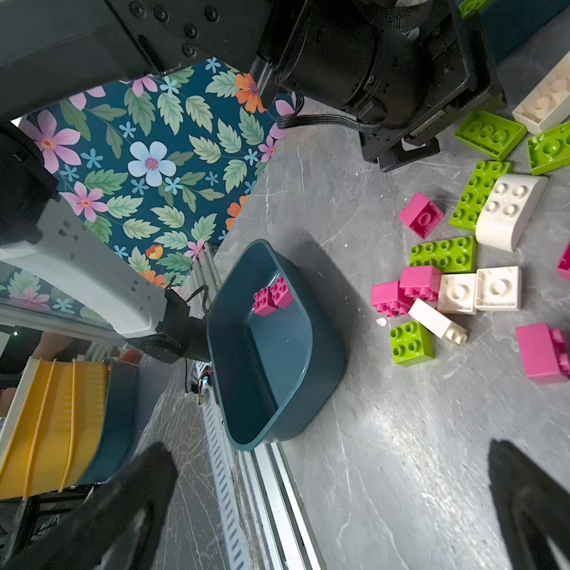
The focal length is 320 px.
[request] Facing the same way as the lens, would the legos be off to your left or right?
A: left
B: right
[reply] B
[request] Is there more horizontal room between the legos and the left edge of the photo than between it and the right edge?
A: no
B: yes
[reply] B
